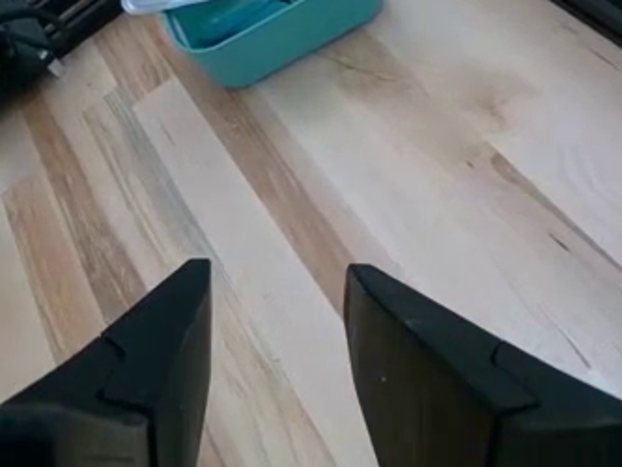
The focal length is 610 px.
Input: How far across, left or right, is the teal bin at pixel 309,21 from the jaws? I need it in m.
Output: right by 0.045
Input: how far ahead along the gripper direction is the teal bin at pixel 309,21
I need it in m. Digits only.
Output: 0.326
